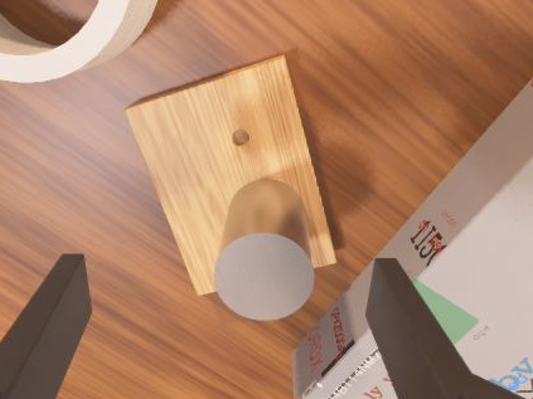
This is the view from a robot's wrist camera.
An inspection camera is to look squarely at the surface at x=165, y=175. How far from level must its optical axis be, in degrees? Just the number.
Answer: 90
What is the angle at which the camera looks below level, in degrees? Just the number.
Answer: 70
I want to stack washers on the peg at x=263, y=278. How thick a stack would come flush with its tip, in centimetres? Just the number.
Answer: 6.4
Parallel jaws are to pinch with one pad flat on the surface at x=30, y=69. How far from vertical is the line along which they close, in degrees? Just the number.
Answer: 0
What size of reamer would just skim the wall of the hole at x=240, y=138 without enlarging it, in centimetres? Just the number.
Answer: 0.8
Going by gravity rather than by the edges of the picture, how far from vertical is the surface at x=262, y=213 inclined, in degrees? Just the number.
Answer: 0
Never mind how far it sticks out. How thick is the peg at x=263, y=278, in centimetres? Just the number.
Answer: 3.8
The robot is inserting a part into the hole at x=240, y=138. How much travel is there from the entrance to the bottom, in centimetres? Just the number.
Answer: 0.4
